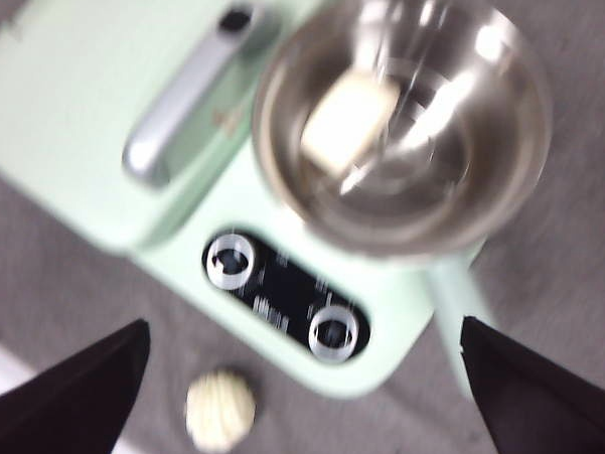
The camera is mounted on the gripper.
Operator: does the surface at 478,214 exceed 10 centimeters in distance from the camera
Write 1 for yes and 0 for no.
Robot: 1
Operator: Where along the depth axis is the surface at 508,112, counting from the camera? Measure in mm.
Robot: About 239 millimeters
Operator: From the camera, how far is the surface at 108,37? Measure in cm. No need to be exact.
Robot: About 31 centimeters
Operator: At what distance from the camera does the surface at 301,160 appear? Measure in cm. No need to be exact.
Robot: About 27 centimeters
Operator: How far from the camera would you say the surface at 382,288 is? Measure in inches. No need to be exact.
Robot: About 13 inches
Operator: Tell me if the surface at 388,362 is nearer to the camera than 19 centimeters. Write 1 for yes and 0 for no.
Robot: 0
